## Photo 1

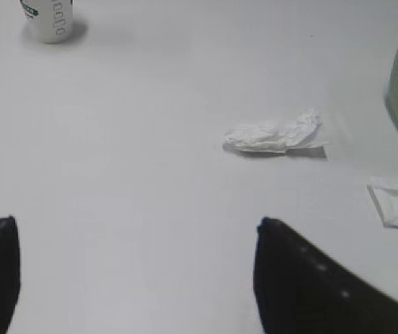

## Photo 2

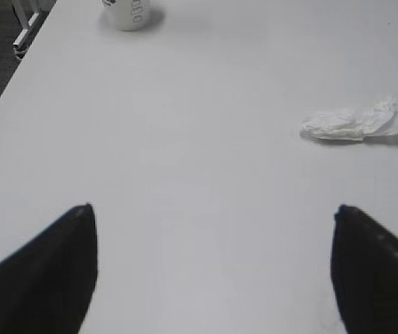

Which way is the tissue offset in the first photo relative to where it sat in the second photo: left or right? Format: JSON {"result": "left"}
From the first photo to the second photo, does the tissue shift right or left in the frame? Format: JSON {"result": "right"}
